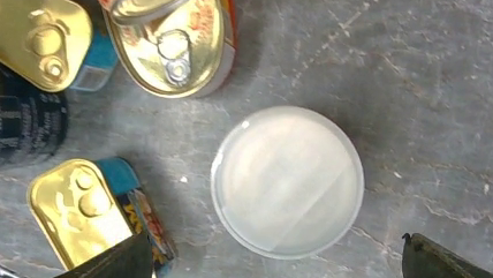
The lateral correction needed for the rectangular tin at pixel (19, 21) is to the left.
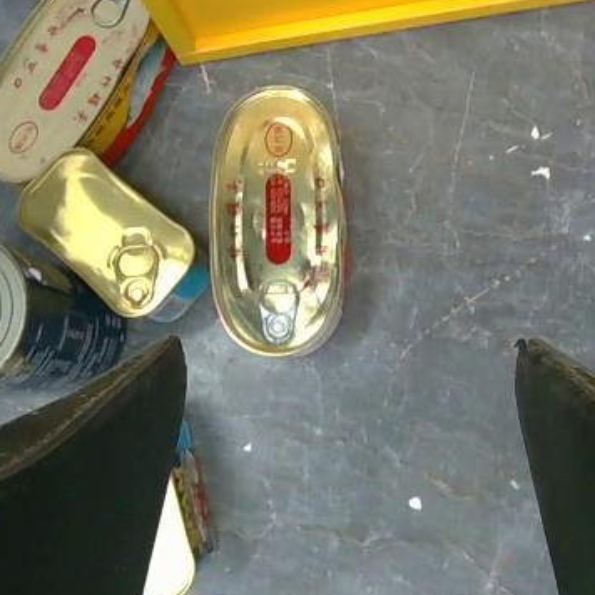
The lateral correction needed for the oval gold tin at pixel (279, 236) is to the left.
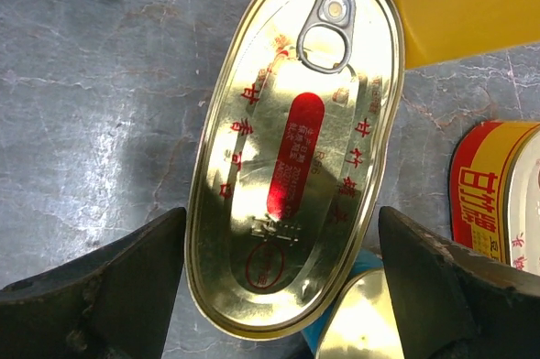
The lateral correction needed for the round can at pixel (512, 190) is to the right.
